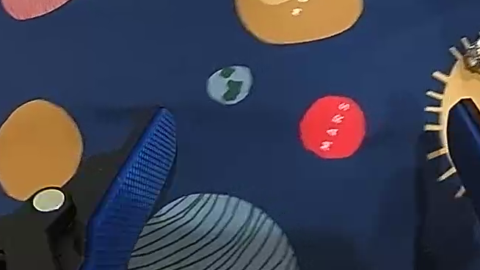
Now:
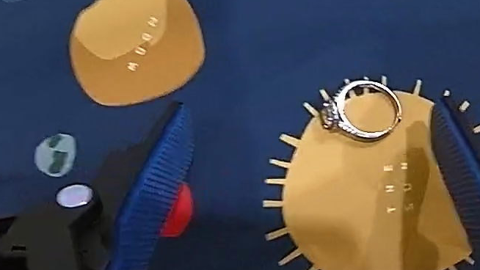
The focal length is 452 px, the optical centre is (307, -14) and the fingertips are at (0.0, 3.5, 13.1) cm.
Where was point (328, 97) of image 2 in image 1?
[469, 44]
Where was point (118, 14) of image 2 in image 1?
out of view
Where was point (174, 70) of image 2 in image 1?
[334, 17]
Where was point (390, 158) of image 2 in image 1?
out of view
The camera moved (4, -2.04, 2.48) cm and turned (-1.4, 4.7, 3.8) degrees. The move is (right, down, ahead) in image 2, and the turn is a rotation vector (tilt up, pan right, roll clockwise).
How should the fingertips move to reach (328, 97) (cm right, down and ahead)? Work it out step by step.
In image 1: (469, 44)
Lens distortion: too large to triangulate
Depth ≈ 13.5 cm
Right of the camera = (x - centre x) · depth / focal length = (328 - 307) · 13.5 / 452 = 0.6 cm
Down from the camera = (y - centre y) · depth / focal length = (97 - (-14)) · 13.5 / 452 = 3.3 cm
From the fingertips = (right, down, depth) - fingertips = (0.6, 3.3, 13.5) - (0.0, 3.5, 13.1) = (0.6, -0.2, 0.4) cm
If I closed now, would that point be between the fingertips? yes
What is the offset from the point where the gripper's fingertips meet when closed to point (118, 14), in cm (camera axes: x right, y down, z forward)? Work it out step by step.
In image 1: out of view, so can't triangulate
Depth ≈ 14.8 cm
Right of the camera ≈ -6.6 cm
Down from the camera ≈ 1.0 cm
From the fingertips = (right, down, depth) - fingertips = (-6.6, 1.0, 14.8) - (0.0, 3.5, 13.1) = (-6.6, -2.5, 1.7) cm
If I closed now, would that point be between the fingertips? no
